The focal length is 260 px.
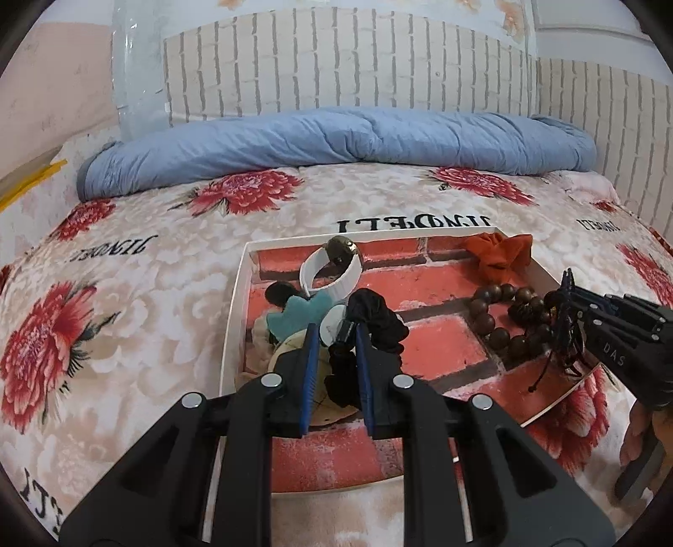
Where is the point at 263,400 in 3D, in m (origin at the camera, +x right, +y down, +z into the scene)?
(-0.021, 0.039, 0.067)

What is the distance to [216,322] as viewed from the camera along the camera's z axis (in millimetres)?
218

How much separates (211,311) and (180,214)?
31.0 cm

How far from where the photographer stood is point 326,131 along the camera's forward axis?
1.988 feet

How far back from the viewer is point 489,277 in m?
0.240

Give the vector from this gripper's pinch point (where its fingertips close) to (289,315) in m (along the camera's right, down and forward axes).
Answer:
(-0.024, -0.010, 0.002)

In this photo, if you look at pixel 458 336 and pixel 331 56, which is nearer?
pixel 458 336

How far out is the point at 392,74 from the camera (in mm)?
845

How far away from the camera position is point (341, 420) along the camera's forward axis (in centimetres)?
14.8

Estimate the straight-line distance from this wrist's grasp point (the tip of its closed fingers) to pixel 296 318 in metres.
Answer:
0.022

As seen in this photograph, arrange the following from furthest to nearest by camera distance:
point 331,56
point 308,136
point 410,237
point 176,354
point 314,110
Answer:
point 331,56
point 314,110
point 308,136
point 410,237
point 176,354

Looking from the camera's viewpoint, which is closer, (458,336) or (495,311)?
(458,336)

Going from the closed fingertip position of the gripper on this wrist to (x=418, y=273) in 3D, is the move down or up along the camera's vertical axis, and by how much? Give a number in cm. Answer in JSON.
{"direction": "up", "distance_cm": 2.8}

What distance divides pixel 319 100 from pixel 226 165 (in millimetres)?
557

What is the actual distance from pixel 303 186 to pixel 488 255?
0.392m

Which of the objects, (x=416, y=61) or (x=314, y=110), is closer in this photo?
(x=314, y=110)

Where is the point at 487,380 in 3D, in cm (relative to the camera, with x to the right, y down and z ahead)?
(11.9, 8.8, 16.5)

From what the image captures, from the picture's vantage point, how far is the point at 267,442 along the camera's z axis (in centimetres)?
5.4

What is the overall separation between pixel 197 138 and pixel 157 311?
582 millimetres

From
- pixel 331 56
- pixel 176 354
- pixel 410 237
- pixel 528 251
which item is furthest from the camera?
pixel 331 56

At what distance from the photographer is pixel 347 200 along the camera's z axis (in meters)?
0.444

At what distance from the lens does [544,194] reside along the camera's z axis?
564 mm

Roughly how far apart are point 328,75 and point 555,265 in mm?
1010

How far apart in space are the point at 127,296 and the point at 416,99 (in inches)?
46.70

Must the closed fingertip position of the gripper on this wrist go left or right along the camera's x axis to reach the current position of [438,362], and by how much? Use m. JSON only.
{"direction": "right", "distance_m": 0.081}

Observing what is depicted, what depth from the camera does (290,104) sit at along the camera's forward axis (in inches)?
35.23

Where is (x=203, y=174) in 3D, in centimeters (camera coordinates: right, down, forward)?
(-35.2, -24.8, 59.8)
